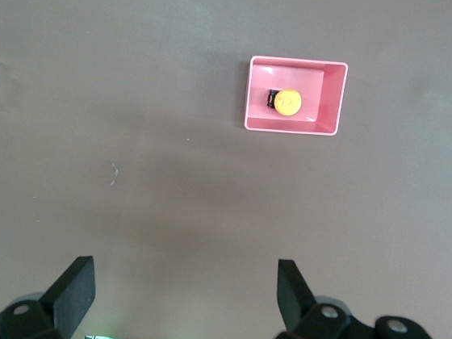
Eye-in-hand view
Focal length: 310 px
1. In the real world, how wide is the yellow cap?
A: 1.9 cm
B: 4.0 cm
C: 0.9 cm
B
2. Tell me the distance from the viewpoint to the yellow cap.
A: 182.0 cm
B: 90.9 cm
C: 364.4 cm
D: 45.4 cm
D
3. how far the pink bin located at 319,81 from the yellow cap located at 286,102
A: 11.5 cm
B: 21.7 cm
A
